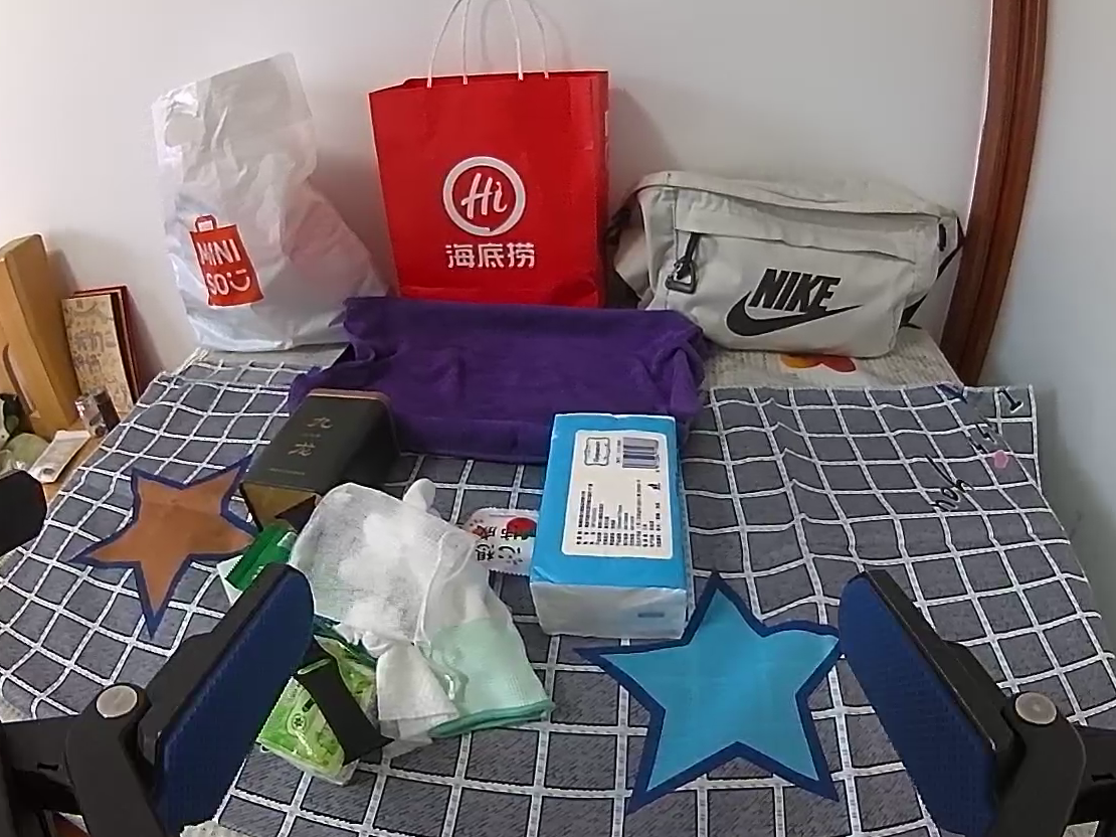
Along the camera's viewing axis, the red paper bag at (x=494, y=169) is 58.6 cm out.
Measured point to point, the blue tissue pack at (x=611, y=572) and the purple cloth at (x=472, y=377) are 31.3 cm apart.
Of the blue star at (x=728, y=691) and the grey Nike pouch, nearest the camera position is the blue star.
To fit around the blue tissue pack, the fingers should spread 9.0 cm.
